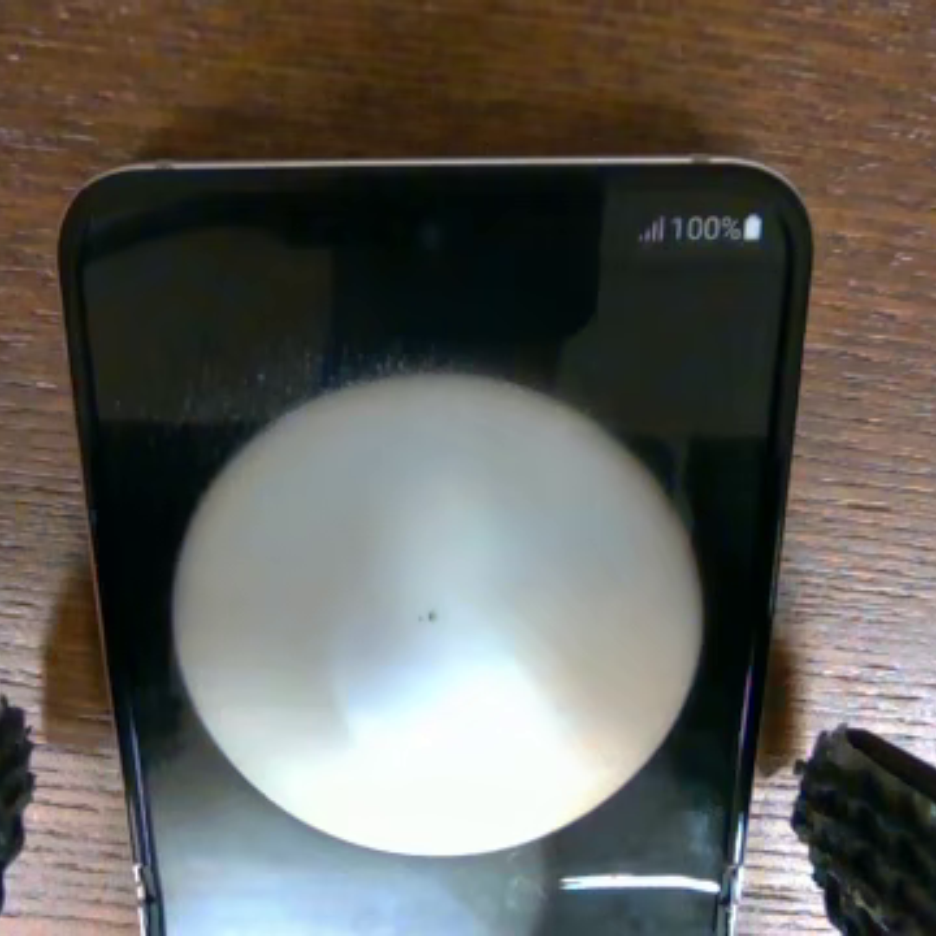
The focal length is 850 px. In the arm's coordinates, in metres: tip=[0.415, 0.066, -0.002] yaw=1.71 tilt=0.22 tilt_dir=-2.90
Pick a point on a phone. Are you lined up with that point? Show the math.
Phone: pixel (578, 276)
Where the gripper would land: (424, 768)
Offset right in the image ≈ 0.015 m
Offset up in the image ≈ 0.054 m
Image right, in the arm's axes = (cos(yaw), sin(yaw)) = (cos(1.71), sin(1.71)) = (-0.139, 0.990)
Image up, in the arm's axes = (-sin(yaw), cos(yaw)) = (-0.990, -0.139)
Move = offset right × image right + offset up × image up = 0.015 × (-0.139, 0.990) + 0.054 × (-0.990, -0.139) = (-0.056, 0.007) m
Target = tip + move = (0.415, 0.066) + (-0.056, 0.007) = (0.359, 0.073) m
Length of the move = √((-0.056)² + 0.007²) = 0.056 m
Lined up (within 0.02 m)? 0.056 ≥ 0.02, so no
